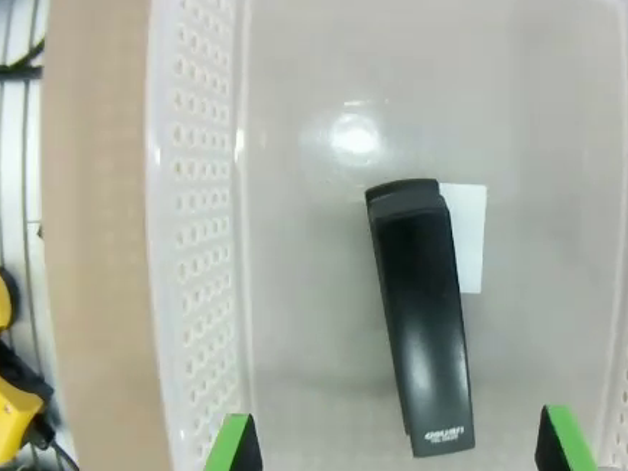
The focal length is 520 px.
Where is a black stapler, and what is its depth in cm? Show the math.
Pixel: (421, 336)
Endpoints: (386, 324), (461, 311)
Size in pixels = √((461 − 386)² + (324 − 311)²) = 76 px
Actual size ≈ 2.9 cm
Depth = focal length × actual size ÷ size in pixels = 520 × 2.9 ÷ 76 = 19.8 cm
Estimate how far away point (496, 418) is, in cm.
25.5
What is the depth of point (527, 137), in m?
0.231
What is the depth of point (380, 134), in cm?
22.9
